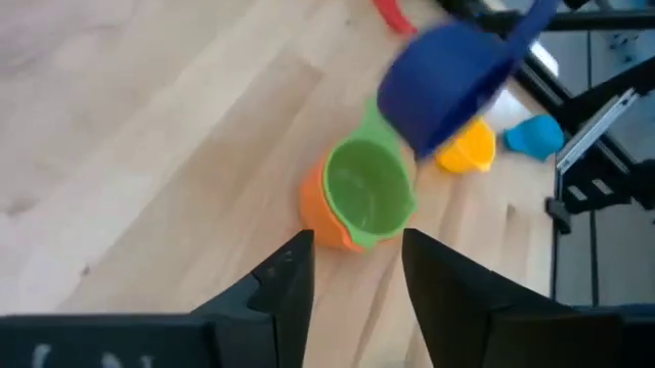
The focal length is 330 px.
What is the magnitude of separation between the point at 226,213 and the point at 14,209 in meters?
0.12

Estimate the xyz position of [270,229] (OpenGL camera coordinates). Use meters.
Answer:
(-0.046, -0.033, -0.259)

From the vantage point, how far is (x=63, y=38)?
230mm

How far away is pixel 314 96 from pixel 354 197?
0.11 metres

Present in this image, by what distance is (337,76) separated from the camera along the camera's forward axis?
1.144ft

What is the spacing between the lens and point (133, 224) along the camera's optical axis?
21.5cm

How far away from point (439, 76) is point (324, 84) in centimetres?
19.0

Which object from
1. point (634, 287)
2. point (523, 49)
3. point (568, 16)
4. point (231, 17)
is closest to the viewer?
point (523, 49)

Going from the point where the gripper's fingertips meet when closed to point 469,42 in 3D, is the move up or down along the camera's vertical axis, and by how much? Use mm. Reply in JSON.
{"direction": "up", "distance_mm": 92}

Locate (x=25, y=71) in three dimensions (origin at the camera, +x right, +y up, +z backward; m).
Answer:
(-0.197, 0.075, -0.212)

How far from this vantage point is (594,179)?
62.3cm

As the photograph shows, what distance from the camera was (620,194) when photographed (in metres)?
0.62

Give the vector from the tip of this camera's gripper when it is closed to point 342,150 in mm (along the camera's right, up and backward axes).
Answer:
(-1, 47, -147)

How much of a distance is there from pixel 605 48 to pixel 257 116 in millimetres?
4667

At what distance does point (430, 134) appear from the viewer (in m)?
0.17

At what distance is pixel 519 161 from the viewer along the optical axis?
0.47 metres

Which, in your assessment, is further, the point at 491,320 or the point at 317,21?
the point at 317,21

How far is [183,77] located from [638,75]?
61.3 centimetres

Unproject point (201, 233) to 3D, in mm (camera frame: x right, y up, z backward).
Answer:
(-91, -33, -233)

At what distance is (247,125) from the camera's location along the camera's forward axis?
279 millimetres

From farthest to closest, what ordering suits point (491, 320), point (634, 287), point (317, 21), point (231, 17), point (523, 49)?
1. point (634, 287)
2. point (317, 21)
3. point (231, 17)
4. point (523, 49)
5. point (491, 320)

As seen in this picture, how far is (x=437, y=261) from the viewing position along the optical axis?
0.257ft

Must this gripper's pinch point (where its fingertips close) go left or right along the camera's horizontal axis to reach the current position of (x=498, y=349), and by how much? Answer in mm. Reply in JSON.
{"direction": "right", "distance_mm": 19}

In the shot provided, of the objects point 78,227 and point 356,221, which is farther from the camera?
point 356,221

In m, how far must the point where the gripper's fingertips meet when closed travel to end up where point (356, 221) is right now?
0.18

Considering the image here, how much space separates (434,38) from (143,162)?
202 mm

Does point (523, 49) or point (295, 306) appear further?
point (523, 49)
